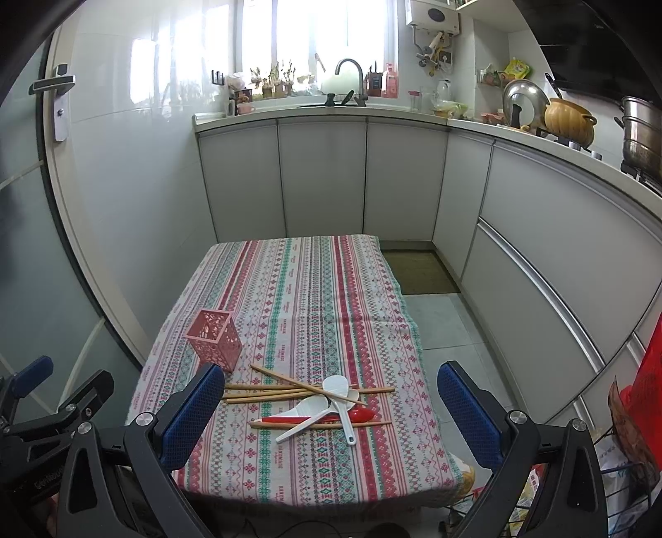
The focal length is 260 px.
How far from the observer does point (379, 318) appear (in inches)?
22.75

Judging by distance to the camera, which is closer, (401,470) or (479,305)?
(401,470)

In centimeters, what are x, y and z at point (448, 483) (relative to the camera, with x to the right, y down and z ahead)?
(18.6, 31.1, 29.2)

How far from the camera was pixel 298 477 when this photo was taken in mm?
316

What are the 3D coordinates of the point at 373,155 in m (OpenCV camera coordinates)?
(0.192, -0.640, 1.074)

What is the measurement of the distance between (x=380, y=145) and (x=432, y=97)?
694 mm

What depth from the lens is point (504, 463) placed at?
0.047m

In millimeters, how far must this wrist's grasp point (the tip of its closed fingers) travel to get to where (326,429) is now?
322

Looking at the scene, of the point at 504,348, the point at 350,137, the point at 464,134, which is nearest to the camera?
the point at 504,348

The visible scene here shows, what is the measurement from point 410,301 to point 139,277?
1.091 meters

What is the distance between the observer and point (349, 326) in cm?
56.1

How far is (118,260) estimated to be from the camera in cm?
55.7

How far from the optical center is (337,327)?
0.562m

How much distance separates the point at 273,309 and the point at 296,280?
0.125 metres

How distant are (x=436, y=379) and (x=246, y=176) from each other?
121.0cm

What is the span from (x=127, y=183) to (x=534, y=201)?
123.7 centimetres

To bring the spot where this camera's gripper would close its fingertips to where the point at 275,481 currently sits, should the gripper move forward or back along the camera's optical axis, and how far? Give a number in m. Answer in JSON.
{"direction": "forward", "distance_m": 0.178}

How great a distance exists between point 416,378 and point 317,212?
100.8cm

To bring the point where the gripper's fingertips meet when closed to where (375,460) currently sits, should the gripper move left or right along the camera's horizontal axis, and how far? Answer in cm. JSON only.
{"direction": "right", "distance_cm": 6.8}

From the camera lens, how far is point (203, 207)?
1128mm

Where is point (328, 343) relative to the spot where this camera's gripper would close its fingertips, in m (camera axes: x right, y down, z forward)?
(-0.009, 0.073, 0.399)

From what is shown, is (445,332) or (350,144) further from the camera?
(350,144)

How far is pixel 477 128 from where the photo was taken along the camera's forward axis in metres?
0.712

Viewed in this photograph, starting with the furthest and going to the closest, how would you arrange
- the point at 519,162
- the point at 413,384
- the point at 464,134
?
the point at 464,134, the point at 519,162, the point at 413,384

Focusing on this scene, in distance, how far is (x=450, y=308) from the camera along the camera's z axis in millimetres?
1072

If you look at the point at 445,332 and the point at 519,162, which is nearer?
the point at 519,162

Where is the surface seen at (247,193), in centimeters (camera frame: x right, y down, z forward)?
(-43.0, -48.9, 116.9)
